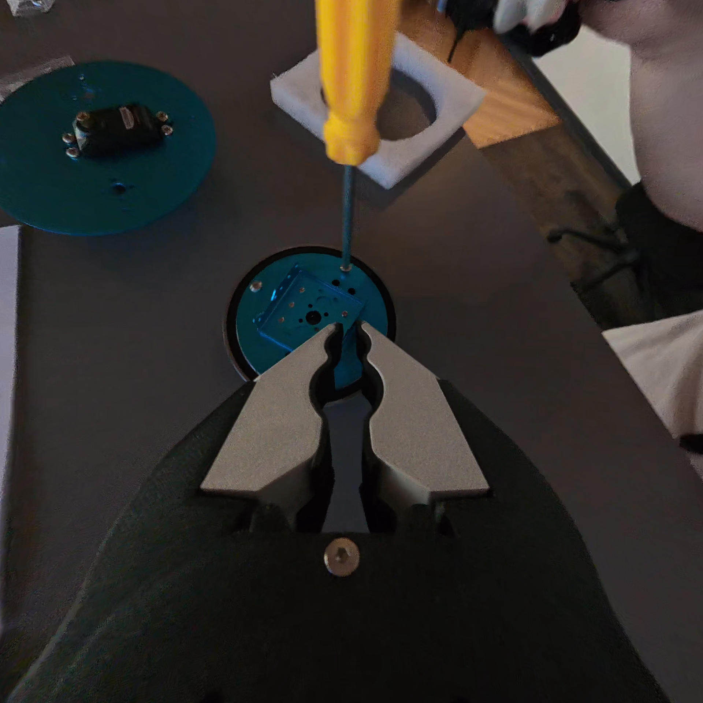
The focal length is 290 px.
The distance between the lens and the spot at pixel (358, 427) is 0.165 m.
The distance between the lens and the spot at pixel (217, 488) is 0.065 m.
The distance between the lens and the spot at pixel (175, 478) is 0.067 m.
